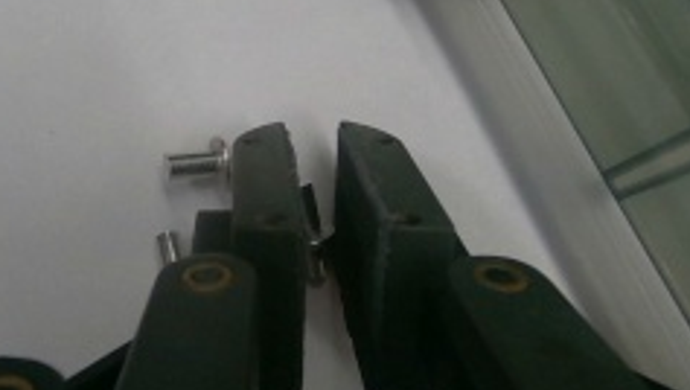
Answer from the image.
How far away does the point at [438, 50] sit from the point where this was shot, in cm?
12.2 cm
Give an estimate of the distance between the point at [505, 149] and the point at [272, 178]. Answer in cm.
5.3 cm
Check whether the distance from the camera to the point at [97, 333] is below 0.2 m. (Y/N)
Y
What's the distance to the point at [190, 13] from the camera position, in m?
0.118 m
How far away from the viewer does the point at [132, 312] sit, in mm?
105 mm
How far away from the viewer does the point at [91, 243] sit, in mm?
107 mm
